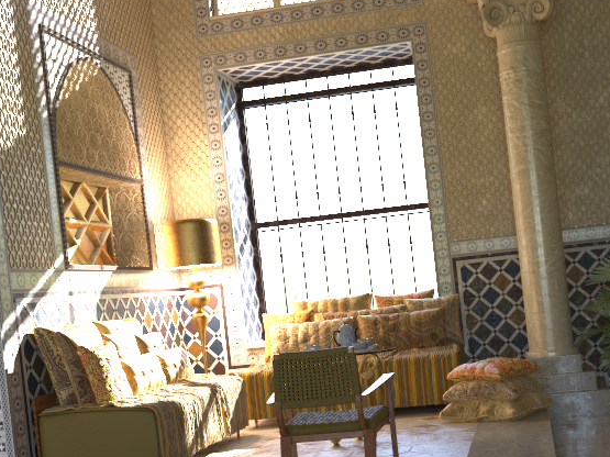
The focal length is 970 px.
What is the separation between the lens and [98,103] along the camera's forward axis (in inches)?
479

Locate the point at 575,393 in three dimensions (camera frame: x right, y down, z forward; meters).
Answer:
(3.30, 2.02, 11.60)

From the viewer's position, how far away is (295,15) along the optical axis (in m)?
14.0

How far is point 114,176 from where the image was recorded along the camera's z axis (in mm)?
12303

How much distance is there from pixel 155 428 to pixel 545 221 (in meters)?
5.68

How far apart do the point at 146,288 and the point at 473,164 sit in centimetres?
469

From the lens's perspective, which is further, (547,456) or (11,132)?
(11,132)

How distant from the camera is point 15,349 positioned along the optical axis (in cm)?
949

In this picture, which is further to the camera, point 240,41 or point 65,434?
point 240,41

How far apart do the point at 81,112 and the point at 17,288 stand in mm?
2770

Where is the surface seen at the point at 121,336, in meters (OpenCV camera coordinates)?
(-2.00, 1.19, 10.73)

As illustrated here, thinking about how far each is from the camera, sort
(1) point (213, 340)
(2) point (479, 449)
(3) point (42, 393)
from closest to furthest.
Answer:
(2) point (479, 449), (3) point (42, 393), (1) point (213, 340)

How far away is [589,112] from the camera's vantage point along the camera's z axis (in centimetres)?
1297

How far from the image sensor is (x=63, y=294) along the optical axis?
417 inches

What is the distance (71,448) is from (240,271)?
5.07m

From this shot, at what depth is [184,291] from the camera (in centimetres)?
1413

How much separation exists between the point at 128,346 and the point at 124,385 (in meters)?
0.87

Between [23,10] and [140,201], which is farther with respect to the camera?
[140,201]

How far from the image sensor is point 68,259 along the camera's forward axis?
10.8m

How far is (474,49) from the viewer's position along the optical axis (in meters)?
13.4

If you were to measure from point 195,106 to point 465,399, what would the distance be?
6.00m

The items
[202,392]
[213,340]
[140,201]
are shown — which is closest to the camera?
[202,392]

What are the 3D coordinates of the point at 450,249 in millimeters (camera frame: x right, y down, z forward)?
(1995, 294, 13301)
